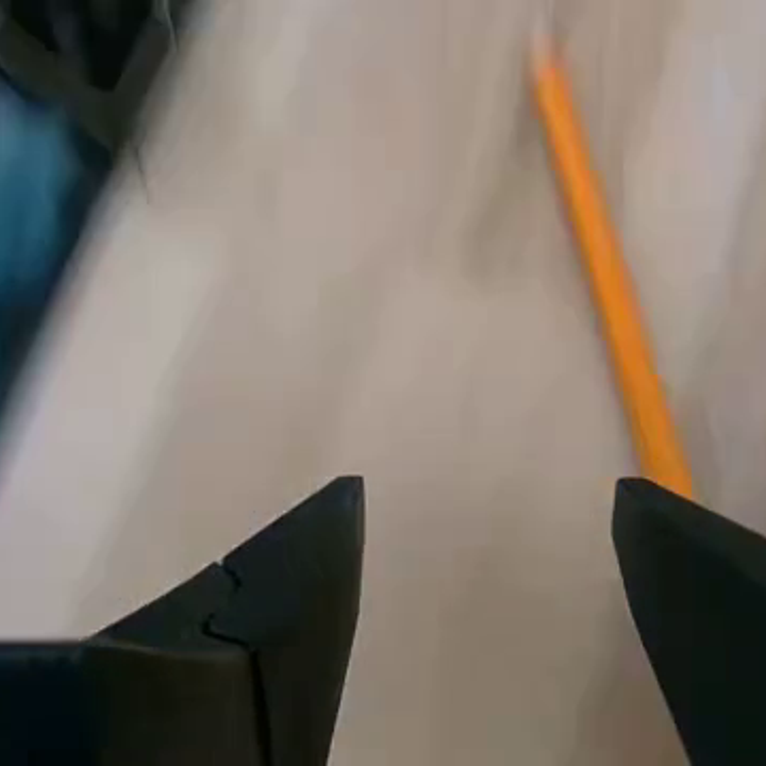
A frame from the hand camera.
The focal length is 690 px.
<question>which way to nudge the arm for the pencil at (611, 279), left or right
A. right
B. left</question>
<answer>A</answer>
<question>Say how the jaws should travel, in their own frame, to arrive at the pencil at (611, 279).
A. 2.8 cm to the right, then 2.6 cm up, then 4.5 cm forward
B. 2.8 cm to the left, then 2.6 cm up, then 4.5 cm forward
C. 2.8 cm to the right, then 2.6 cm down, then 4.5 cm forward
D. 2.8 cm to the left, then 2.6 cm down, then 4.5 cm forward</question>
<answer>A</answer>
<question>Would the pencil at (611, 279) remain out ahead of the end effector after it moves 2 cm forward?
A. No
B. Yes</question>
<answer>B</answer>
